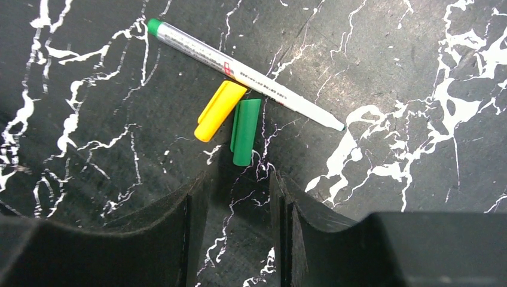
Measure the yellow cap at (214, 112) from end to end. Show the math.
Actual size ≈ 4.0 cm
Edges: (197, 137), (236, 84)
Size in the image = √((236 - 197)² + (137 - 84)²) = 66 px
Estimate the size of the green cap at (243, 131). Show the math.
Actual size ≈ 4.0 cm
Edges: (238, 165), (249, 100)
Size in the image = √((249 - 238)² + (165 - 100)²) = 66 px
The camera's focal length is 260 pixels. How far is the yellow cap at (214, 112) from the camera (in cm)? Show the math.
Distance from the camera = focal length · actual size / size in the image = 260 · 4.0 / 66 = 15.8 cm
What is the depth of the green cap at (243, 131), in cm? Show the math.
Distance from the camera = focal length · actual size / size in the image = 260 · 4.0 / 66 = 15.8 cm
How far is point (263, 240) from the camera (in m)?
0.18
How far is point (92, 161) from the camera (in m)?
0.18
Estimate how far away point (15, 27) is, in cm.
16.7
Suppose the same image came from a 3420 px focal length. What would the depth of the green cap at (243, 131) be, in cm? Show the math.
Distance from the camera = focal length · actual size / size in the image = 3420 · 4.0 / 66 = 207.3 cm
